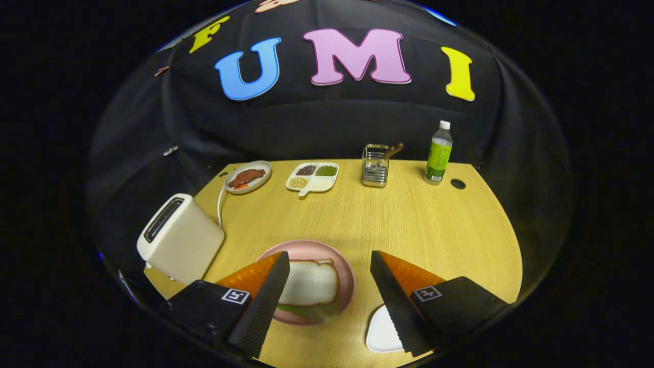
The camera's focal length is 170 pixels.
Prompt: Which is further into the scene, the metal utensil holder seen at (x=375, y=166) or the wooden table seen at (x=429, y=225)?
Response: The metal utensil holder lies farther out.

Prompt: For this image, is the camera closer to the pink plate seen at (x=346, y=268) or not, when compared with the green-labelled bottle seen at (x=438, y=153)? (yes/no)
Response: yes

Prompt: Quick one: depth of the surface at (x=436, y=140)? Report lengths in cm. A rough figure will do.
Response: 36 centimetres.

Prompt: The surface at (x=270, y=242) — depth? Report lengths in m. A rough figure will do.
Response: I'd say 0.36 metres.

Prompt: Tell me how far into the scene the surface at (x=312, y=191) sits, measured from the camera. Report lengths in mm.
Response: Its depth is about 498 millimetres.

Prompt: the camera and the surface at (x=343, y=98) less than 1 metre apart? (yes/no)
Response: yes

